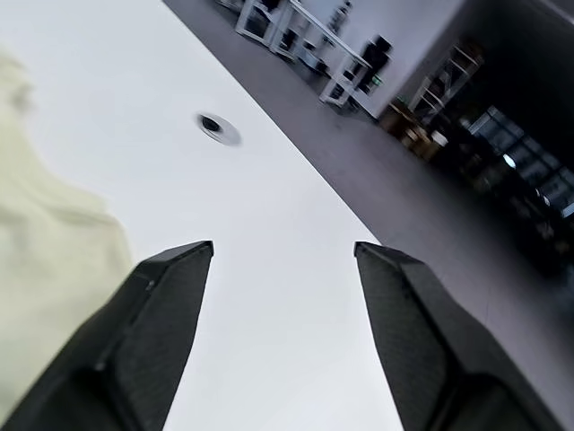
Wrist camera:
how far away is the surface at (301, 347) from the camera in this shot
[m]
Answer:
approximately 0.210 m
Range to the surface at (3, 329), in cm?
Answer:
approximately 12.1 cm
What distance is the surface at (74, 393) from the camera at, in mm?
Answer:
approximately 48 mm
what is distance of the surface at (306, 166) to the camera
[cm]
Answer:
approximately 40.2 cm
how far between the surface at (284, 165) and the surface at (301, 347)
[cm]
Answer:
approximately 24.1 cm
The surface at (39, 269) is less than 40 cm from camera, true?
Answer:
yes
